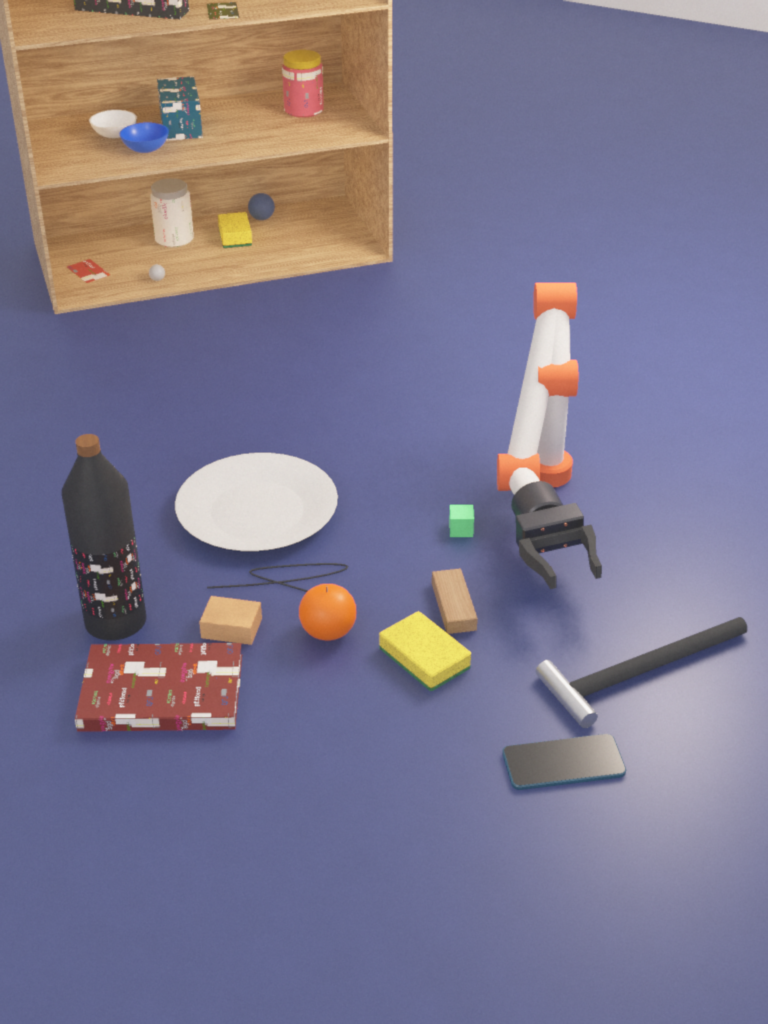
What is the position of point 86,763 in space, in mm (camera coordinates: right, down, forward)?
(-380, 321, 1835)

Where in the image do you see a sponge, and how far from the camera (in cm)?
[425, 651], 195.3 cm

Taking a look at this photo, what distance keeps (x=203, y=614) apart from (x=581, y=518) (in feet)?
1.816

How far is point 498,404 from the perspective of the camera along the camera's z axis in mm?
2491

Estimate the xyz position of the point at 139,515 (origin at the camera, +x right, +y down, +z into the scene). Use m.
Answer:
(-0.382, 0.005, 2.246)

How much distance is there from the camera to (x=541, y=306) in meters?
2.197

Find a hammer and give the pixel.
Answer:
(629, 669)

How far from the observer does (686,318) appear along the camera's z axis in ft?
8.932

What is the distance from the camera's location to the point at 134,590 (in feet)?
6.531

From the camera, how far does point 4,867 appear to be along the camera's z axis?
1.705 meters

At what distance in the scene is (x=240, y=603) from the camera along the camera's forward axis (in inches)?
79.94

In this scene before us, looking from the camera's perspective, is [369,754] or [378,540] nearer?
[369,754]

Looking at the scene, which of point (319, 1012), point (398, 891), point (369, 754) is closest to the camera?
point (319, 1012)

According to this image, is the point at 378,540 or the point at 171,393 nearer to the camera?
the point at 378,540

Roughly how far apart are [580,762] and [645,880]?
187mm

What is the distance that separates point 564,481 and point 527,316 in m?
0.543

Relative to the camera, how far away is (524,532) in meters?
2.045

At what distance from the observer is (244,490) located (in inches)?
90.13

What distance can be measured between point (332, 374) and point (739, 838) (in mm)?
1175
